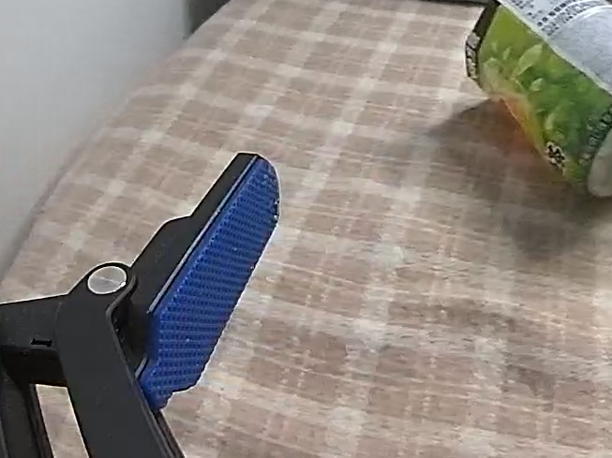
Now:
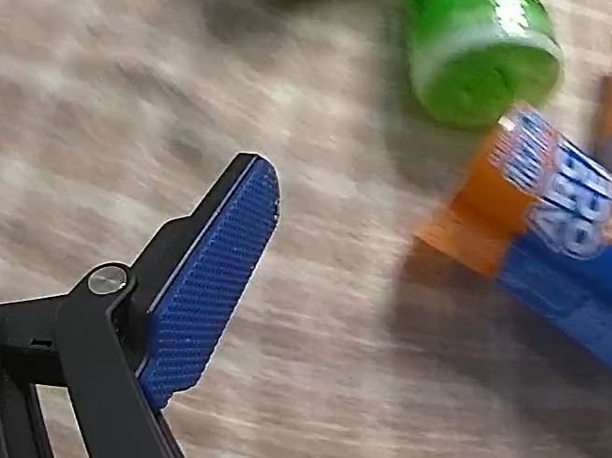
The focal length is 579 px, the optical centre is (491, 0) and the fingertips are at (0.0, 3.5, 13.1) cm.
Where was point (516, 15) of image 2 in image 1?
out of view
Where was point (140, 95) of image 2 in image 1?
[469, 329]
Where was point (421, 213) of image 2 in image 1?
out of view
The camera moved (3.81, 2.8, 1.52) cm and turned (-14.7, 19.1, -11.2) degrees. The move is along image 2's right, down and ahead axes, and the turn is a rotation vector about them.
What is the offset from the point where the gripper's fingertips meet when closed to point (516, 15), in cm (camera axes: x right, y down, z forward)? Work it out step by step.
Match in image 1: out of view, so can't triangulate
Depth by eye ≈ 23.4 cm
Right of the camera = (x - centre x) · depth / focal length = (516 - 491) · 23.4 / 579 = 1.0 cm
Down from the camera = (y - centre y) · depth / focal length = (15 - 0) · 23.4 / 579 = 0.6 cm
Offset = (right, down, depth) - fingertips = (1.0, 0.6, 23.4) - (0.0, 3.5, 13.1) = (1.0, -2.9, 10.3) cm
Would the fingertips close on that exact spot? no
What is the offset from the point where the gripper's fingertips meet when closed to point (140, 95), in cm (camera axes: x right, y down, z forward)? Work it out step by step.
Match in image 1: (469, 329)
Lens distortion: too large to triangulate
Depth by eye ≈ 19.1 cm
Right of the camera ≈ -13.5 cm
Down from the camera ≈ 3.6 cm
Offset = (right, down, depth) - fingertips = (-13.5, 3.6, 19.1) - (0.0, 3.5, 13.1) = (-13.5, 0.1, 6.0) cm
Would the fingertips close on that exact spot? no
